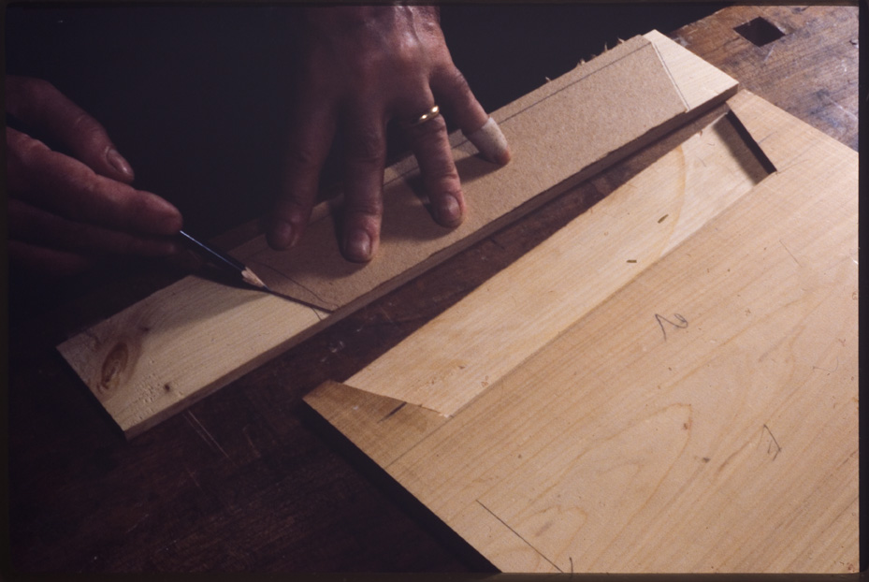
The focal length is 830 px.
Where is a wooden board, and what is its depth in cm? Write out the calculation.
Position in the image: (265, 327)
Opposite edges: (96, 393), (704, 65)
Apparent span = sqrt((704 - 96)**2 + (393 - 65)**2) = 691 px
Actual span ~ 36.0 cm
Depth = focal length * actual span / apparent span = 830 * 36.0 / 691 = 43.2 cm
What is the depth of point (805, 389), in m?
0.372
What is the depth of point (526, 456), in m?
0.356
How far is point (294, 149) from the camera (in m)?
0.445
